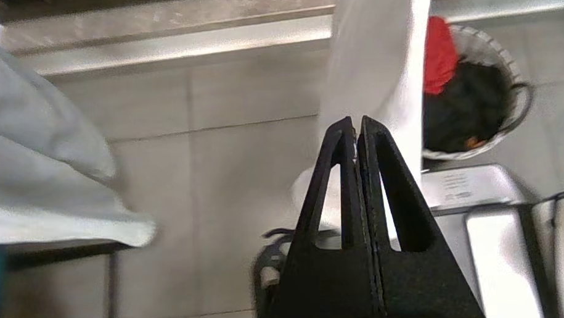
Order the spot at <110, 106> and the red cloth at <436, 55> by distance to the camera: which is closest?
the red cloth at <436, 55>
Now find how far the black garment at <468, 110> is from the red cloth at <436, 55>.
0.5 ft
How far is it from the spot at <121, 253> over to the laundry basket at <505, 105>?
3.9 ft
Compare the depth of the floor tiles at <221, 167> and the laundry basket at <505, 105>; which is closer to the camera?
the laundry basket
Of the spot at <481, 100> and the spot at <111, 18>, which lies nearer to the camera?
the spot at <481, 100>
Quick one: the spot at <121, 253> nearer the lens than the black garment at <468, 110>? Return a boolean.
false
